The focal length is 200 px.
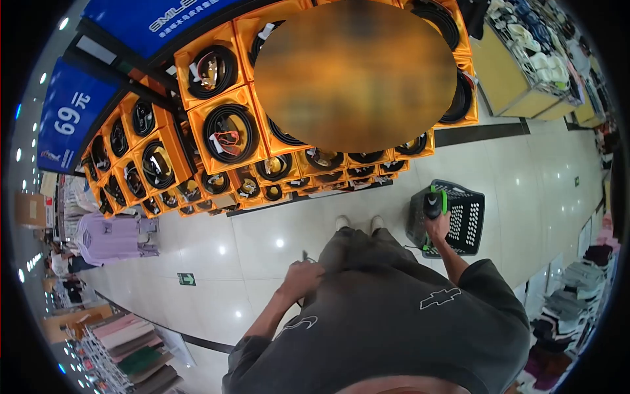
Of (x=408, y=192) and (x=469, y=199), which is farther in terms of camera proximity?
(x=408, y=192)

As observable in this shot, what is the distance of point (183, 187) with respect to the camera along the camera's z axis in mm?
733

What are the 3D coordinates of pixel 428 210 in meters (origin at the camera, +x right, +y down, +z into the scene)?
(0.379, 0.057, 0.629)

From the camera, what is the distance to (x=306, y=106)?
1.219ft

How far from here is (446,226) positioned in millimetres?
604

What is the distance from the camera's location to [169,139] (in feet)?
1.26

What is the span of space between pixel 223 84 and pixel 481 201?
137.4cm

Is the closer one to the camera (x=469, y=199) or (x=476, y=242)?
(x=476, y=242)

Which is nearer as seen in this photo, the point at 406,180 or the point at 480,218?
the point at 480,218

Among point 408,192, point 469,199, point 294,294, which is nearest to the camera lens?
point 294,294

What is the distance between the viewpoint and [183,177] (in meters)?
0.41

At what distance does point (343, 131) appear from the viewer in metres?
0.41

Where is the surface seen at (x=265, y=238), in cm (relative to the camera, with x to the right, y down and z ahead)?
(-44.3, 36.8, 158.8)

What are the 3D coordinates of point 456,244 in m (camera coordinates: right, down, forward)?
(0.974, 0.359, 1.157)

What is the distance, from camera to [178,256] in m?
1.82

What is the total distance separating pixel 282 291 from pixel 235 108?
41.2 cm

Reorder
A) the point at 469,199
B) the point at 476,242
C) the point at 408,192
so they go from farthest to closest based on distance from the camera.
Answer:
the point at 408,192, the point at 469,199, the point at 476,242

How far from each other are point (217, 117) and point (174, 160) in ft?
0.54

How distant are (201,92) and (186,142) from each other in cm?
17.3

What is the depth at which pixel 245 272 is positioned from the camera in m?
1.66

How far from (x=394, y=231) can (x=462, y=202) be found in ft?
1.88

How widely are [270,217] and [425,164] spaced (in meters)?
1.31

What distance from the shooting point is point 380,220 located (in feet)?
4.91
